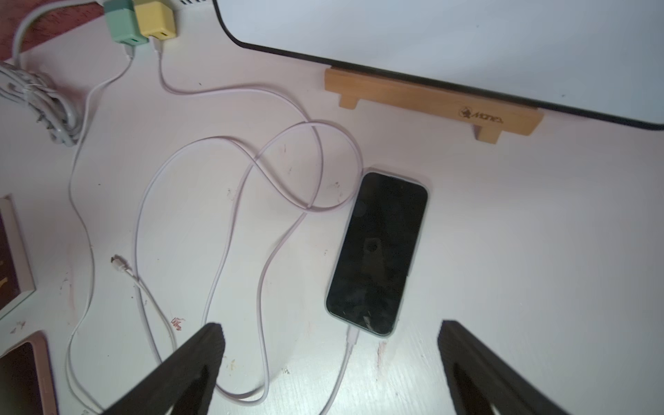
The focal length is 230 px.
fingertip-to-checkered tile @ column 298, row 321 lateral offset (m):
no checkered tile in view
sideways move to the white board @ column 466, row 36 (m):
right by 0.108
